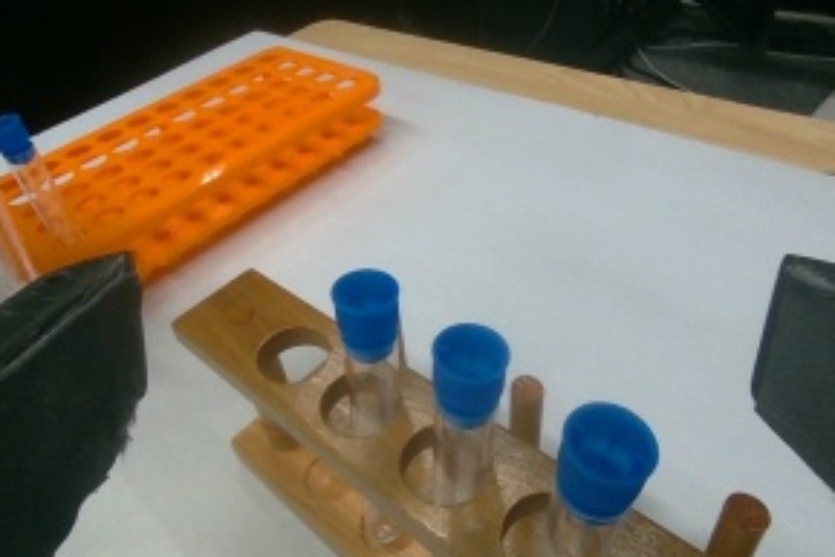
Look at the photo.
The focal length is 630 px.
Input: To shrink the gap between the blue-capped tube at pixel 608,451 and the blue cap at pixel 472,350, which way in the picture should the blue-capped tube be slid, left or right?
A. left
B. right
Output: A. left
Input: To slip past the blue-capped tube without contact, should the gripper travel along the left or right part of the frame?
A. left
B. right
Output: A. left
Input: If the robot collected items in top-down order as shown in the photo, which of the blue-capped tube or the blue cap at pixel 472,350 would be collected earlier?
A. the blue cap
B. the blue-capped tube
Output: A. the blue cap
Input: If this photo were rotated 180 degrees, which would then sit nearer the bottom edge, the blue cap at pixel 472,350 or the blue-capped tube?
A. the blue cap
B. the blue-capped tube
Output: A. the blue cap
